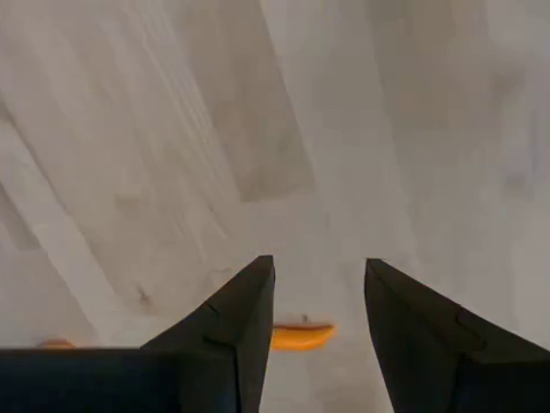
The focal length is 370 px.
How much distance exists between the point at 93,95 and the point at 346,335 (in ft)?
0.729

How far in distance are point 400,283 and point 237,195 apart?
15.3 centimetres

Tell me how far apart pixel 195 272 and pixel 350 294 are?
0.358ft

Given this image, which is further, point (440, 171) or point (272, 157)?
point (272, 157)

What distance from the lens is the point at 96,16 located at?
204mm

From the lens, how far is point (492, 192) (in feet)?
0.599

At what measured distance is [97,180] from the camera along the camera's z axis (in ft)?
0.838

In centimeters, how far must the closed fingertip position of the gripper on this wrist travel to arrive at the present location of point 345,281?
13.0

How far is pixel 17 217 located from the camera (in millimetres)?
297

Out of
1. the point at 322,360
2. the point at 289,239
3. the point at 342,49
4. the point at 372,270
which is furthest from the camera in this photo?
the point at 322,360

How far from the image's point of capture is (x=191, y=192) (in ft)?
0.777

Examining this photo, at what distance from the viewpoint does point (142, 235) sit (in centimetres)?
26.6

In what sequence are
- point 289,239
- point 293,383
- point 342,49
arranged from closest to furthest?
point 342,49, point 289,239, point 293,383

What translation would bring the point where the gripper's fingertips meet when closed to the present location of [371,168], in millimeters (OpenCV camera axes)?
(37, -40, 87)

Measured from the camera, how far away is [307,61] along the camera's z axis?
18.2 cm

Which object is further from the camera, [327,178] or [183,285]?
[183,285]

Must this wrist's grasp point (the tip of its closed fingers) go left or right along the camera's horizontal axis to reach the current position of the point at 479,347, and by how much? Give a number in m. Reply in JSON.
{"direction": "right", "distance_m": 0.019}

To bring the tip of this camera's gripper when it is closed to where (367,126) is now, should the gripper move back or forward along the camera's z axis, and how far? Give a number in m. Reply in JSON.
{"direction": "forward", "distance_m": 0.078}

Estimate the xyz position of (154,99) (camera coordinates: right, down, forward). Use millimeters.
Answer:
(-69, -62, 216)

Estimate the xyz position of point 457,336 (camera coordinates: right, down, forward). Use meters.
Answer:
(0.031, 0.022, 0.062)

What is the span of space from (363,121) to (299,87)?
0.037m

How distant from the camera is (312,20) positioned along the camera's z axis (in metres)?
0.173

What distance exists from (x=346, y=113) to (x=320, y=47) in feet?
0.111

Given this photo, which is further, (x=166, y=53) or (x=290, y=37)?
(x=166, y=53)

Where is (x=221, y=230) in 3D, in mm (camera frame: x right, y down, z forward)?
(-34, 15, 243)

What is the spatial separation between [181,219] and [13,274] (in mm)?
195

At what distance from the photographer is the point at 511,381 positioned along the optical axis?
0.047 m
